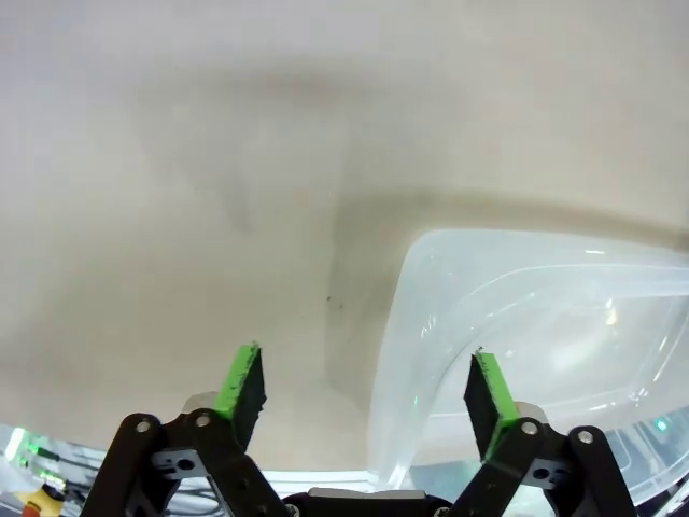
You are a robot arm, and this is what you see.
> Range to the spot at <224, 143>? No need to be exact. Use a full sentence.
The estimated depth of the spot at <224, 143> from the camera is 17 cm.
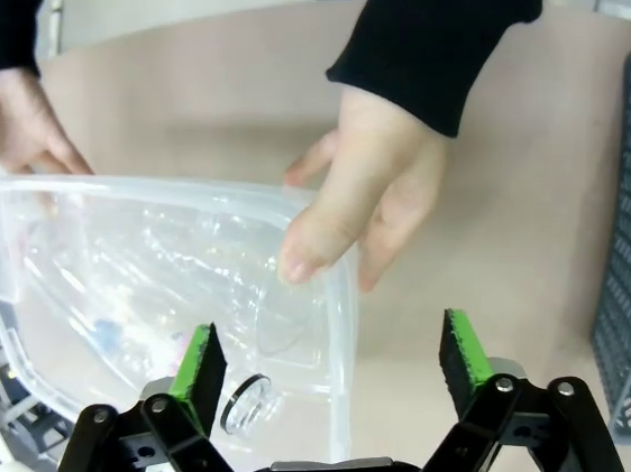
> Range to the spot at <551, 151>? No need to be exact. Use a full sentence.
The estimated depth of the spot at <551, 151> from the camera is 29 cm.
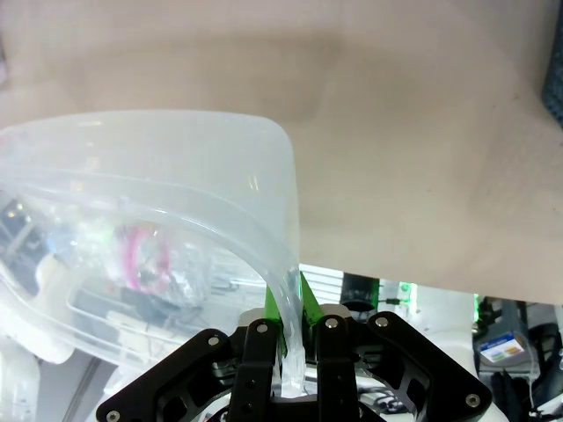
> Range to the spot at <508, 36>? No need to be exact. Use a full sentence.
The estimated depth of the spot at <508, 36> from the camera is 19 cm.
